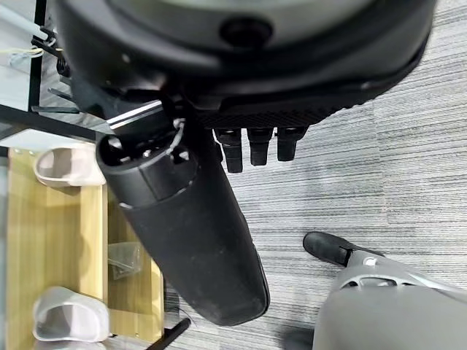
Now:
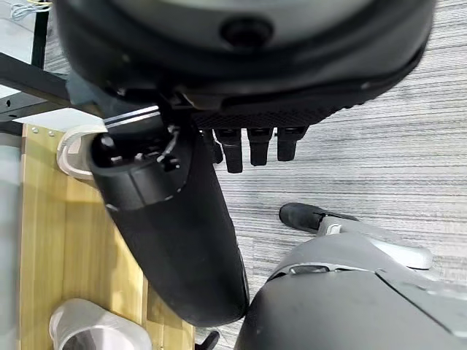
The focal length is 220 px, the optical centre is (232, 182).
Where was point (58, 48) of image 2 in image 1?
[50, 85]
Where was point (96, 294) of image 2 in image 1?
[69, 281]
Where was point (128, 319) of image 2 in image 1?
[91, 296]
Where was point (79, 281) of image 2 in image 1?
[57, 271]
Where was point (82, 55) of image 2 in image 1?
on the gripper
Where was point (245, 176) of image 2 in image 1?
hidden
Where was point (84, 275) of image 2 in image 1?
[60, 267]
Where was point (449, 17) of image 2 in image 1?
hidden
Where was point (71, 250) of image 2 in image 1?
[51, 247]
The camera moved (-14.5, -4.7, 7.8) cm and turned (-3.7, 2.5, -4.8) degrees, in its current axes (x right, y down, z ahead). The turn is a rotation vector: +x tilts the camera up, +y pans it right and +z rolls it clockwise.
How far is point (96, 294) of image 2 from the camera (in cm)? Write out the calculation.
Match in image 1: (69, 281)
Lens distortion: small
Without the rotation = (69, 281) rotated by (3.7, -2.5, 4.8) degrees = (51, 253)
Parallax in x = 51 - 96 = -45 px
Pixels from centre = 51 - 232 = -181 px
Depth = (focal length * move right - pixels from centre * move ahead) / parallax = (220 * (-14.5) - (-181) * 7.8) / (-45) = (-3190 - (-1411.8)) / (-45) = -1778.2 / (-45) = 39.5 cm
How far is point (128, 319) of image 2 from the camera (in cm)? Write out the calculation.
Match in image 1: (91, 296)
Lens distortion: small
Without the rotation = (91, 296) rotated by (3.7, -2.5, 4.8) degrees = (73, 269)
Parallax in x = 73 - 128 = -55 px
Pixels from centre = 73 - 232 = -159 px
Depth = (focal length * move right - pixels from centre * move ahead) / parallax = (220 * (-14.5) - (-159) * 7.8) / (-55) = (-3190 - (-1240.2)) / (-55) = -1949.8 / (-55) = 35.5 cm
